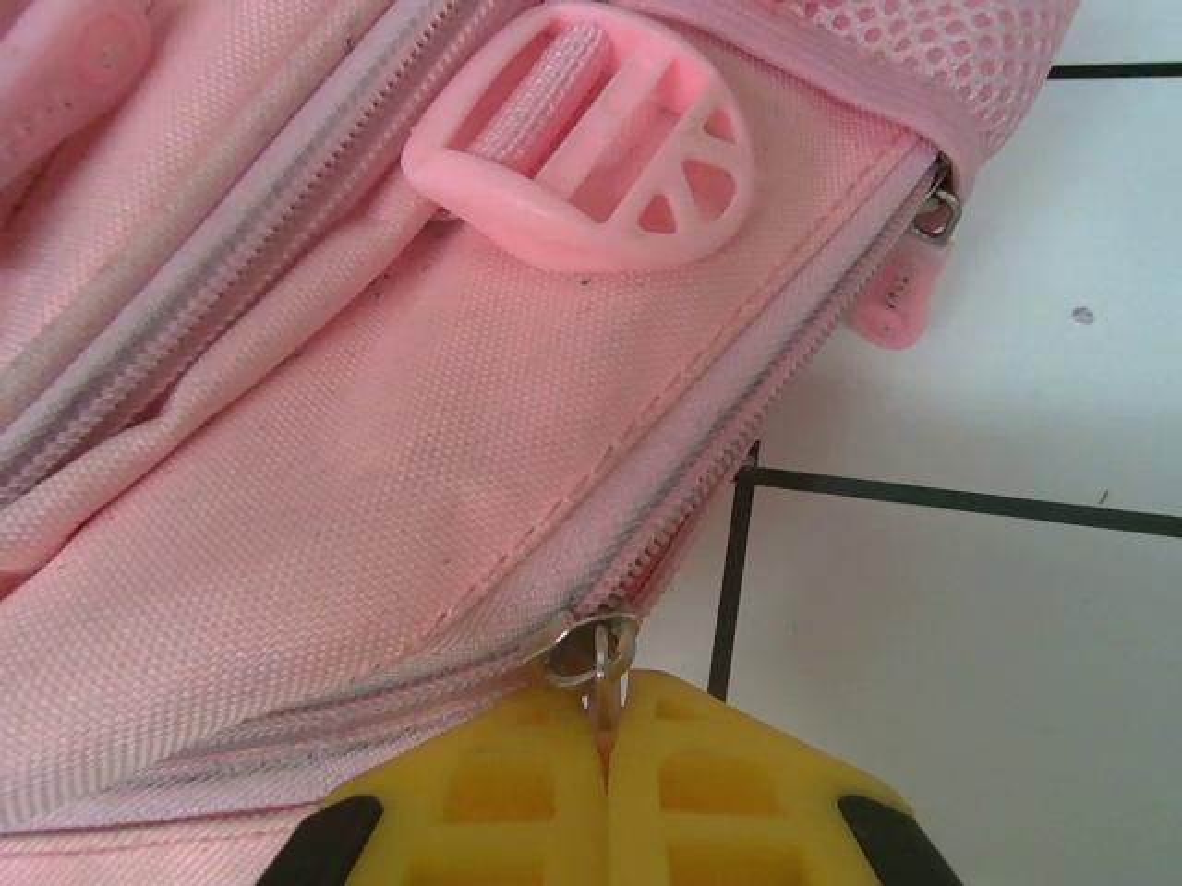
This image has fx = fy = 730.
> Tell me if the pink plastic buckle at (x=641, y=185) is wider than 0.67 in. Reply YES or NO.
YES
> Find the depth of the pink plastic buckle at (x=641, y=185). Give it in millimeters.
75 mm
